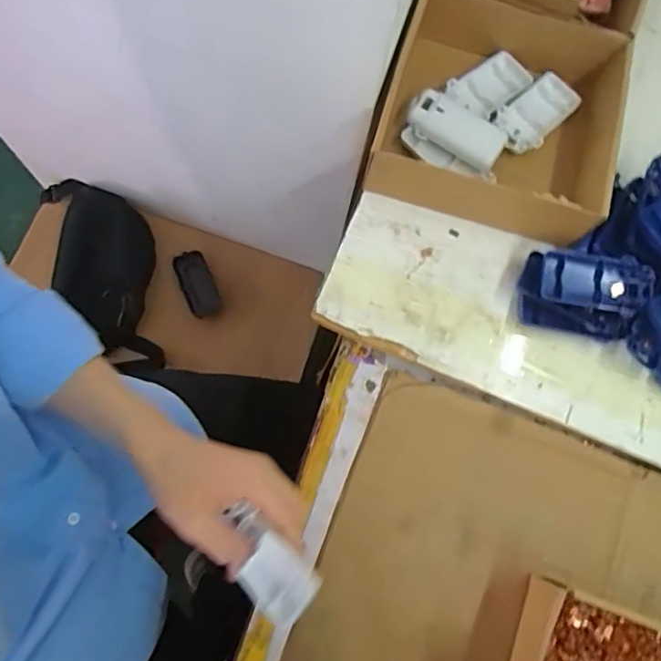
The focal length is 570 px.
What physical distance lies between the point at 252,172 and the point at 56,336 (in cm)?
38.2

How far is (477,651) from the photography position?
1.499 ft

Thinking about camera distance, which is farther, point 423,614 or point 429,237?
point 429,237

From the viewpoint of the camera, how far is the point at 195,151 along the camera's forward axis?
2.349 ft

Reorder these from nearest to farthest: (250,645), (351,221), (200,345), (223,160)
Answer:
(250,645)
(351,221)
(223,160)
(200,345)

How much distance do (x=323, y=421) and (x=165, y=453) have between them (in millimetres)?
152

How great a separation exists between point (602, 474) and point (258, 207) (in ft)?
1.775

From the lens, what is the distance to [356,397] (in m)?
0.524

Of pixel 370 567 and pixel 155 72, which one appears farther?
pixel 155 72

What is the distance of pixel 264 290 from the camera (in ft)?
3.114

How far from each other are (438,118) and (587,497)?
0.370 metres

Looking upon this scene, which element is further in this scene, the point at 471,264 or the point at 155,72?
the point at 155,72

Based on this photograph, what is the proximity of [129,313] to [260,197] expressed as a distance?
1.017ft

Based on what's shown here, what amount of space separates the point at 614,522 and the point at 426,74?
0.476 m

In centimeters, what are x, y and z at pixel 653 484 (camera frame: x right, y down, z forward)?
(28.4, 13.5, 51.0)

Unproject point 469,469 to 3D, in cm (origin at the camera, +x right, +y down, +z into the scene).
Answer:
(12.1, 12.1, 50.4)

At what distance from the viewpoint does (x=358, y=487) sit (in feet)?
1.652

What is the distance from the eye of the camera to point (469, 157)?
539mm

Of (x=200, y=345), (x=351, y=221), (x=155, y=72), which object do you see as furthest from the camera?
(x=200, y=345)

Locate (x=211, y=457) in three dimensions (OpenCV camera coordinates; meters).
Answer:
(-0.089, 0.095, 0.424)

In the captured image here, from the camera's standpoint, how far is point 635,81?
611 mm

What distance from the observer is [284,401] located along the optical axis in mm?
712

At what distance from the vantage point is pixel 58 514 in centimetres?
50.8
